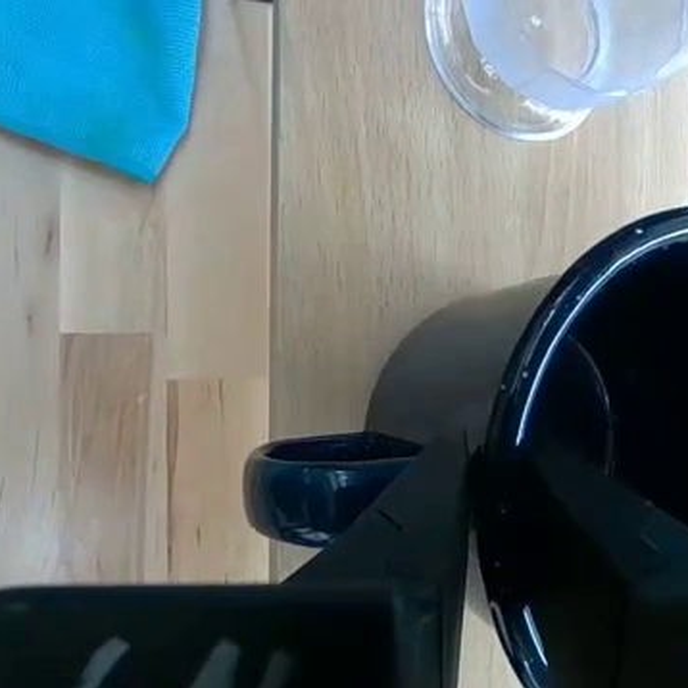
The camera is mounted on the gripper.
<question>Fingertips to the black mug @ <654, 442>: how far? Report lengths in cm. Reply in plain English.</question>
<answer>Distance from the fingertips to the black mug @ <654, 442>: 7.7 centimeters.</answer>
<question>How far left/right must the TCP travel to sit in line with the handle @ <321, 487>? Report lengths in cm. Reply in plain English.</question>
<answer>To line the gripper up with the handle @ <321, 487>, it needs to move 2.9 centimeters left.</answer>
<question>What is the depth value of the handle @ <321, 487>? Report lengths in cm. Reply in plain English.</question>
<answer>Seen from the camera, the handle @ <321, 487> lies at a depth of 10.0 centimeters.</answer>
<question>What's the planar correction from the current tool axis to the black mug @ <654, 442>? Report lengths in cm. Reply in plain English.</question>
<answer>The sideways and vertical offset from the gripper's axis to the black mug @ <654, 442> is 4.8 centimeters right and 2.8 centimeters down.</answer>
